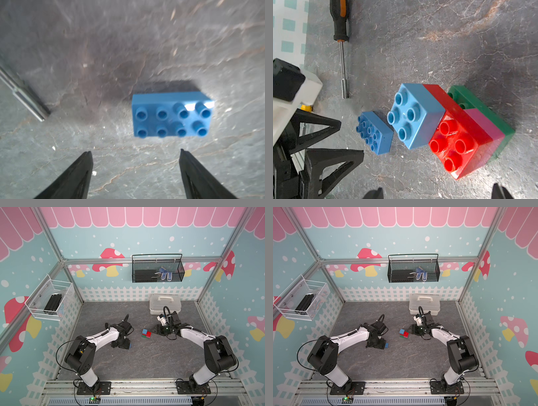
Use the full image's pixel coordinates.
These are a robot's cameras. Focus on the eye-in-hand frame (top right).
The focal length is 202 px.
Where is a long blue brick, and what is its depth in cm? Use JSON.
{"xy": [374, 133], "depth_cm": 27.1}
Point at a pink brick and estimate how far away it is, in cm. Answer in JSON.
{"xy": [489, 127], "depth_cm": 15.2}
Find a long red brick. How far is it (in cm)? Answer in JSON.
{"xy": [457, 143], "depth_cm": 13.2}
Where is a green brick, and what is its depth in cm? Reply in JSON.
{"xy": [480, 106], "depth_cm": 17.7}
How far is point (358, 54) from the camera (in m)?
0.356
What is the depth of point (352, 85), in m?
0.372
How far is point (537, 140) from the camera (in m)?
0.154
